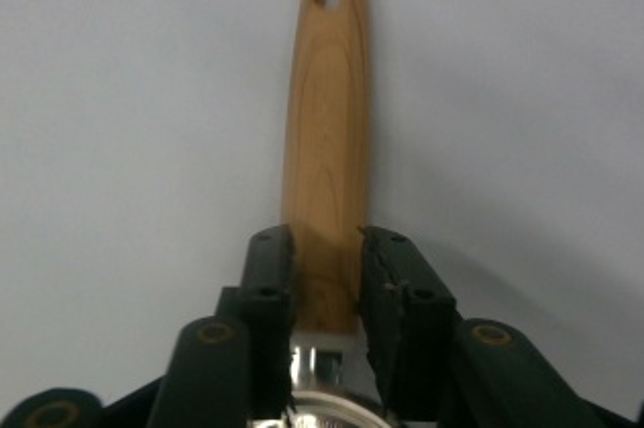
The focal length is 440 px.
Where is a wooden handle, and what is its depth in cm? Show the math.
Position in the image: (329, 86)
Endpoints: (286, 164), (368, 168)
Apparent size = √((368 - 286)² + (168 - 164)²) = 82 px
Actual size ≈ 1.9 cm
Depth = focal length · actual size / apparent size = 440 · 1.9 / 82 = 10.2 cm
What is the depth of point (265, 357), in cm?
7.8
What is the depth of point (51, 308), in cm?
14.1
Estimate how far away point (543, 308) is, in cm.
12.0
